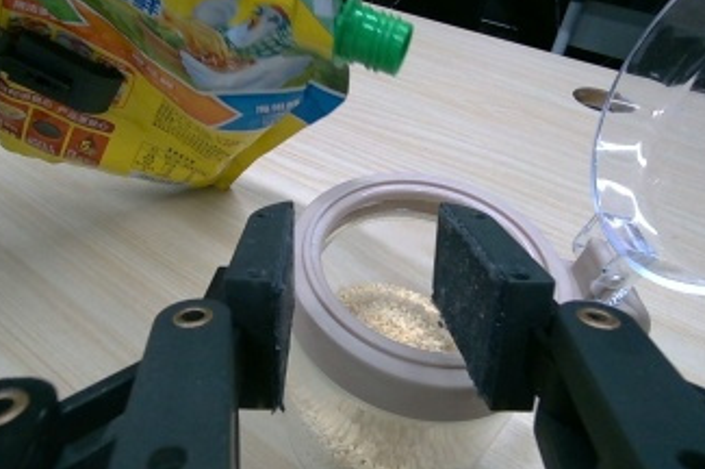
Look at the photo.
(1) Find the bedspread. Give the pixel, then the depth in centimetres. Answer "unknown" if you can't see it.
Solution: unknown
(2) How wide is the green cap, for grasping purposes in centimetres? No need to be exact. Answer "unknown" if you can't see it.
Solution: I'd put it at 2cm.
